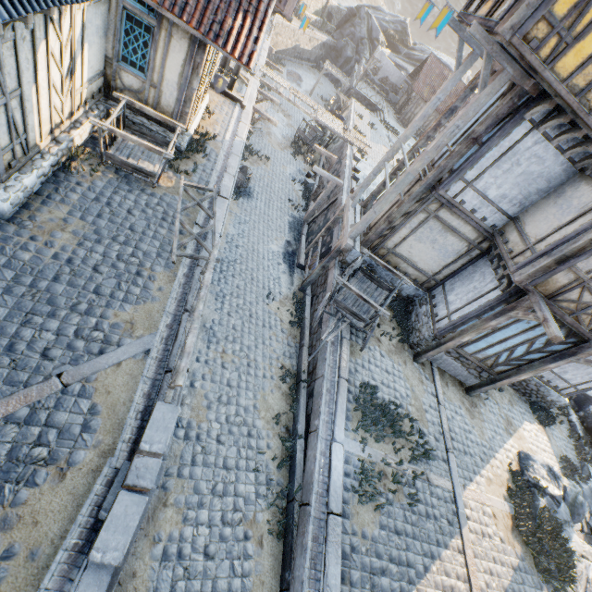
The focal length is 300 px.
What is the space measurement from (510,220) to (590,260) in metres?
2.55

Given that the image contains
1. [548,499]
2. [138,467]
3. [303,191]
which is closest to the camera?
[138,467]

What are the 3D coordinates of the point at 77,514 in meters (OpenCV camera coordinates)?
(-3.12, 3.12, 4.22)

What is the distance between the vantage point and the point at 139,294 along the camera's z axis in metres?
6.46

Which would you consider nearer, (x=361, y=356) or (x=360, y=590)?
(x=360, y=590)

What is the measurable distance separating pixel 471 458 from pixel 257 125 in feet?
75.3

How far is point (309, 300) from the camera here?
1223cm

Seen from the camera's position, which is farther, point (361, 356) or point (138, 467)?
point (361, 356)

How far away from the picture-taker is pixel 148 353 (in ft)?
19.3

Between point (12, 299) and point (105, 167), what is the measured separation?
14.4 feet

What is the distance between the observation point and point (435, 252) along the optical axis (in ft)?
33.3

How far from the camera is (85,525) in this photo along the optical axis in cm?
418

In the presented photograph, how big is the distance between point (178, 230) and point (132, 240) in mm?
1249

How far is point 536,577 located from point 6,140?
1595 centimetres

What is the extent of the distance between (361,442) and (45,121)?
1035 centimetres

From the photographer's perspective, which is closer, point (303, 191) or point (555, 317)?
point (555, 317)

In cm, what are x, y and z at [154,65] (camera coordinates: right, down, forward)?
(-396, -644, 826)

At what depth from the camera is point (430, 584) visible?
249 inches

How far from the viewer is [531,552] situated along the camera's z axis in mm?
8289

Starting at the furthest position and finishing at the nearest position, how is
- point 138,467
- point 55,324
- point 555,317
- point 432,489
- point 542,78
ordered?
point 555,317, point 432,489, point 542,78, point 55,324, point 138,467

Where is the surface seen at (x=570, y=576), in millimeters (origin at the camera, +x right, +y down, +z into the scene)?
(7521, 7699, 8117)

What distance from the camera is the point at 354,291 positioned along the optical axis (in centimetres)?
838

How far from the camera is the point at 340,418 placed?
7234mm
